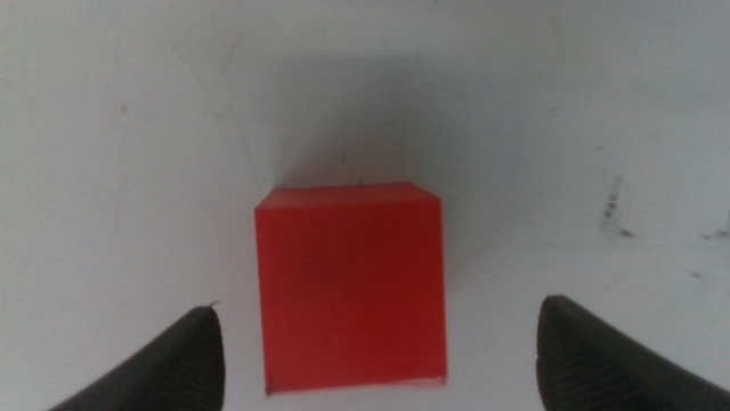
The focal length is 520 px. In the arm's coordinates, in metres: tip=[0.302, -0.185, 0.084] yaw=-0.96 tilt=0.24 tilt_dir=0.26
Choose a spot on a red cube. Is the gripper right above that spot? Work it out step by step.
Red cube: at (348, 287)
Going straight down, the gripper lands at: (381, 314)
Error right in the image: about -0.008 m
Error up in the image: about 0.007 m
Image right, in the arm's axes = (cos(yaw), sin(yaw)) = (cos(-0.96), sin(-0.96)) = (0.574, -0.819)
Image up, in the arm's axes = (-sin(yaw), cos(yaw)) = (0.819, 0.574)
Move = error right * image right + error up * image up = -0.008 * (0.574, -0.819) + 0.007 * (0.819, 0.574) = (0.001, 0.011) m
Target = tip + move = (0.302, -0.185) + (0.001, 0.011) = (0.303, -0.174) m
Distance to move = sqrt(0.001^2 + 0.011^2) = 0.011 m
Lined up (within 0.02 m)? 0.011 < 0.02, so yes
